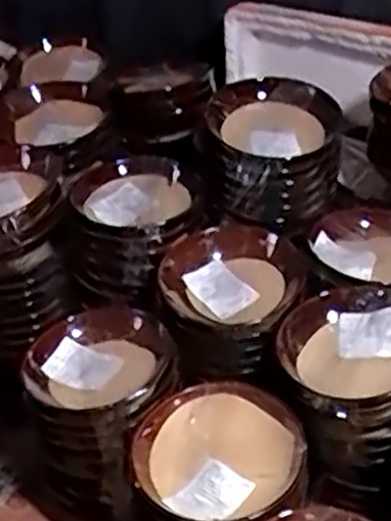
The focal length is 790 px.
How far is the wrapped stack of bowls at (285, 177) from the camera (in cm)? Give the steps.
Opposite edges: (282, 76), (282, 234)
True size ~ 16.5 cm
Apparent size = 234 - 76 = 158 px
Depth = focal length * true size / apparent size = 790 * 16.5 / 158 = 82.5 cm
